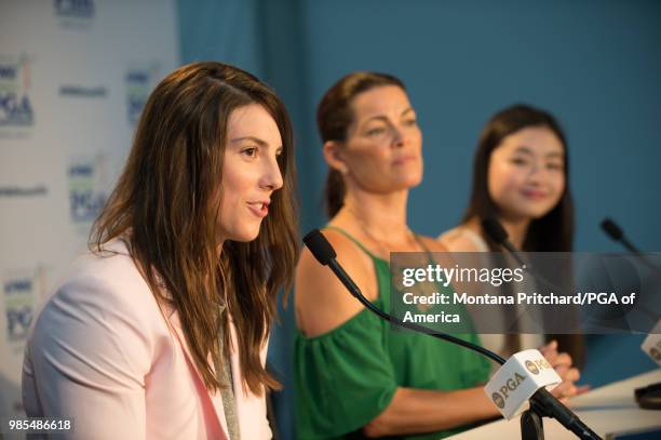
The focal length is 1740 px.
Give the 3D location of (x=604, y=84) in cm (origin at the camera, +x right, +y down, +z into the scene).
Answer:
(119, -59, 758)

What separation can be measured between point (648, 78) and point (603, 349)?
3.89ft

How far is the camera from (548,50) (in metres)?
7.59

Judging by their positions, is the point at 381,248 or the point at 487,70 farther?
the point at 487,70

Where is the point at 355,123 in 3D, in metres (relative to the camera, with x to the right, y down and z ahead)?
(0.09, -0.33, 5.97)

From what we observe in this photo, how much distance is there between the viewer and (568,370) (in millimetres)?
4930

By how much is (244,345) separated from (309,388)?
1.31 meters

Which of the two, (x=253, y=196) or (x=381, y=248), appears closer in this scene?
(x=253, y=196)

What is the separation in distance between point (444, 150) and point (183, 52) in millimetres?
1326

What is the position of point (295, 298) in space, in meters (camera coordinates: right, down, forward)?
(-0.11, 0.26, 5.70)

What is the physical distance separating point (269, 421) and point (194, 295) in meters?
0.80

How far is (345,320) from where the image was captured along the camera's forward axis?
540 cm

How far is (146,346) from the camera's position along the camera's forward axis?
3621mm

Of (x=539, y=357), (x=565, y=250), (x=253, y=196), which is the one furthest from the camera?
(x=565, y=250)

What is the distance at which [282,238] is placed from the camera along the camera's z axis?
446cm

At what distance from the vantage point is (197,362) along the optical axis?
12.5 ft

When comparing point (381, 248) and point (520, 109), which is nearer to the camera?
point (381, 248)

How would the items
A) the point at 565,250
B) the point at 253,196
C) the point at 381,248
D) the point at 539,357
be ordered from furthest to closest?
the point at 565,250, the point at 381,248, the point at 253,196, the point at 539,357

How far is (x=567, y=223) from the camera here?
7.25m

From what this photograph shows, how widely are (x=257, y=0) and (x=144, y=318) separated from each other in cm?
475

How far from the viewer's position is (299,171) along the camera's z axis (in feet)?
26.7

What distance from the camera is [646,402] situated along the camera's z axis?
484 cm

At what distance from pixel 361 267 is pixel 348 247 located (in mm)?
89
